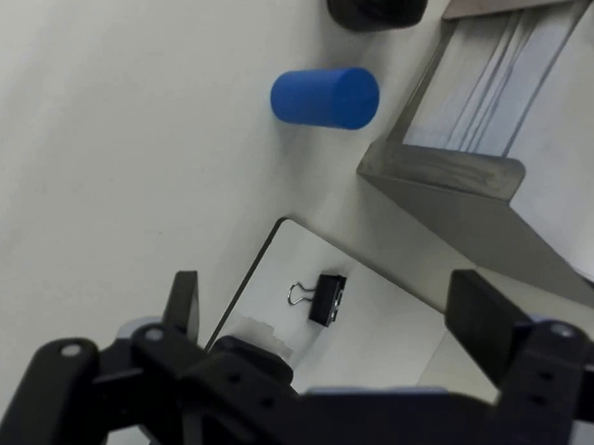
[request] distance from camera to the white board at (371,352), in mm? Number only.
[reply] 373
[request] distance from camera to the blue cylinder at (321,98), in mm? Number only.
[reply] 233
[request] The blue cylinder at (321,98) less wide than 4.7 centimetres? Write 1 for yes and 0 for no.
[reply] 1
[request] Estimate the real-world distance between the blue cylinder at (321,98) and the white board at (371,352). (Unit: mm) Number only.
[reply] 226
